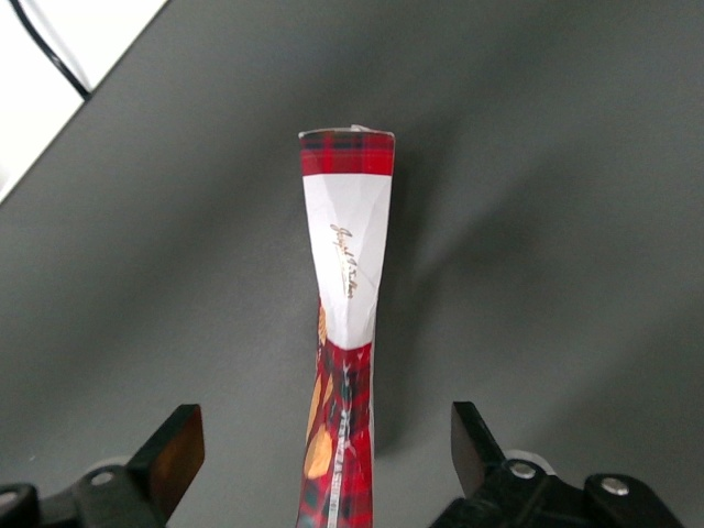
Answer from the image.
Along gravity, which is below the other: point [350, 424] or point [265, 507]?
Point [265, 507].
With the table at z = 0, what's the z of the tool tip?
13.2 cm.
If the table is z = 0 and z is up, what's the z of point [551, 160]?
0.0 cm.
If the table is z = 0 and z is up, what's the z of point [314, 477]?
10.4 cm.
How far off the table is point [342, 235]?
10.9 cm.
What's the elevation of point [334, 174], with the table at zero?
10.7 cm.
